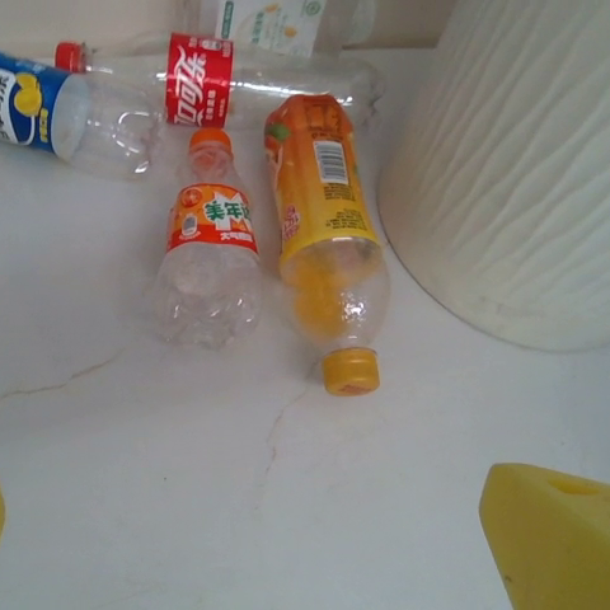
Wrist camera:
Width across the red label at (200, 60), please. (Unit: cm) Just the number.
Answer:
4.4
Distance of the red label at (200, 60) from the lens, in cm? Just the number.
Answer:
34.8
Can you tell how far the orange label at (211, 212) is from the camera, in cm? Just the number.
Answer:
28.6
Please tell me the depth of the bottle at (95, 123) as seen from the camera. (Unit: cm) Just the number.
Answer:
32.3
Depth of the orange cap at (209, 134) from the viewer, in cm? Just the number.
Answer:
34.2
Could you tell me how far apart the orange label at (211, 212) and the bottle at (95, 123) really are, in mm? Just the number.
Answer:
107
